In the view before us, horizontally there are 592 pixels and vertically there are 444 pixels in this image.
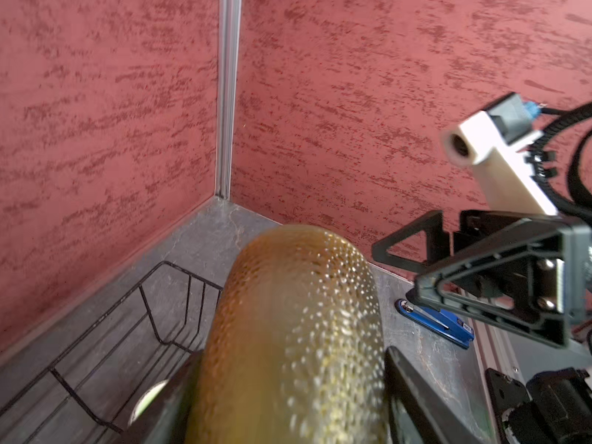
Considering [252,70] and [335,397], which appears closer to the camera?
[335,397]

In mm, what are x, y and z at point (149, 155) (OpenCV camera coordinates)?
(-286, -123, 484)

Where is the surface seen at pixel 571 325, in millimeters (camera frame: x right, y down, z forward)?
(149, 52, 136)

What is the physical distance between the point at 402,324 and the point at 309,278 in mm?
542

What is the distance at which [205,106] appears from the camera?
594mm

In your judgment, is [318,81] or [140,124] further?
[318,81]

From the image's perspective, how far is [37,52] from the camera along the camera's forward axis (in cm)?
27.9

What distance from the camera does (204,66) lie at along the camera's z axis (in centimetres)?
54.2

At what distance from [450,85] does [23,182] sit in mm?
695

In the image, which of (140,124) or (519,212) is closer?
(519,212)

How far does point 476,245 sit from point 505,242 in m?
0.014

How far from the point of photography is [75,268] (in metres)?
0.424

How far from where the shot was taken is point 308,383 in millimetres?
63

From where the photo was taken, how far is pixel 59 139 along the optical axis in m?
0.331

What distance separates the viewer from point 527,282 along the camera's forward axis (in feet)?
0.481

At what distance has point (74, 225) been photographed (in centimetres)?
39.4

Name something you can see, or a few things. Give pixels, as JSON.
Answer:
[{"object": "olive-brown glass", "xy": [294, 327]}]

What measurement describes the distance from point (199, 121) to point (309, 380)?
63.2cm
